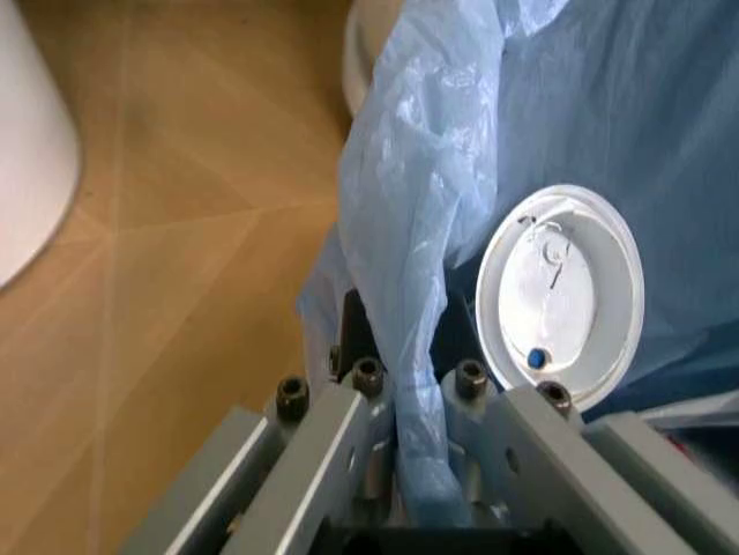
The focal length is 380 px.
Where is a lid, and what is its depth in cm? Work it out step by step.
Location: (560, 280)
Edges: (481, 268), (642, 317)
Apparent size = √((642 - 481)² + (317 - 268)²) = 168 px
True size ≈ 8.3 cm
Depth = focal length · true size / apparent size = 380 · 8.3 / 168 = 18.8 cm
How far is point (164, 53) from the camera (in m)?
0.65
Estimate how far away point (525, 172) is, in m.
0.19
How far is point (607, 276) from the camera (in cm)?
19.4
